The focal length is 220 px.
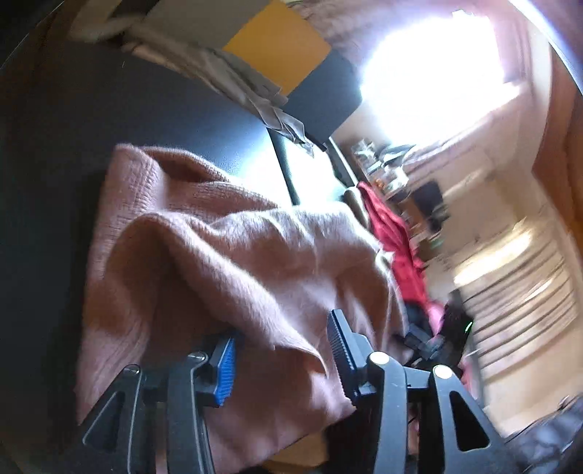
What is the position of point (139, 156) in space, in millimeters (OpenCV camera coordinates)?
(-92, -61, 111)

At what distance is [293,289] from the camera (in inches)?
6.34

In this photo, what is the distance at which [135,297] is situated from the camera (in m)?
0.091

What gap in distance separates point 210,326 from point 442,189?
2829 millimetres

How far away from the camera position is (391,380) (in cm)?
6.1

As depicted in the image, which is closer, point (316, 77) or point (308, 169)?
point (308, 169)

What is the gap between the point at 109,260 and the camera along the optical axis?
8.6 centimetres

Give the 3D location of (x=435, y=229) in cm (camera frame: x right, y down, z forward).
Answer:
(181.6, -29.2, 231.5)

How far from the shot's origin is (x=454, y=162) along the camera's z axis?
5.495ft

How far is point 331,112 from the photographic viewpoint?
3.285 ft

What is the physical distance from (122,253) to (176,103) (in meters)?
0.258

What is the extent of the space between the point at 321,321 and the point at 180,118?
10.84 inches

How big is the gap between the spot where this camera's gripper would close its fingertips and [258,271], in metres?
0.030

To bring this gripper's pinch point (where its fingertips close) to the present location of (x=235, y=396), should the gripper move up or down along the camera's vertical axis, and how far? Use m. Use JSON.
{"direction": "down", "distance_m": 0.046}

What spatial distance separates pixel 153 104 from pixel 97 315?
0.253m

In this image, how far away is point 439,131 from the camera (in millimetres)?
1373

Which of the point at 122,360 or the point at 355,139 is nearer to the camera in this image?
the point at 122,360

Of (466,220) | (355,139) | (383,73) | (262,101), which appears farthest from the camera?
(466,220)

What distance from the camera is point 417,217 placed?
6.752 feet

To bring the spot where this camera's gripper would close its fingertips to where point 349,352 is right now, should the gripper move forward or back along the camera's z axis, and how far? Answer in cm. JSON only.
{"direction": "back", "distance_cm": 4.7}

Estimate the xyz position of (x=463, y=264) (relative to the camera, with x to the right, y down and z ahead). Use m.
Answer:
(2.462, 0.158, 2.424)

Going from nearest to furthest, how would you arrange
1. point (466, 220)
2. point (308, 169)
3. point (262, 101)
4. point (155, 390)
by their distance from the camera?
point (155, 390) → point (308, 169) → point (262, 101) → point (466, 220)

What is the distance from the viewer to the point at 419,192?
212.7 centimetres

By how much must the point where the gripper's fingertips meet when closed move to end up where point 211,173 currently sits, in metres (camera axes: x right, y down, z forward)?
(-0.060, -0.098, 0.035)

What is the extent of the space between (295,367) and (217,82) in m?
0.719

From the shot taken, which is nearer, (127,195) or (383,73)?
(127,195)

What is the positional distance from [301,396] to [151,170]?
169 mm
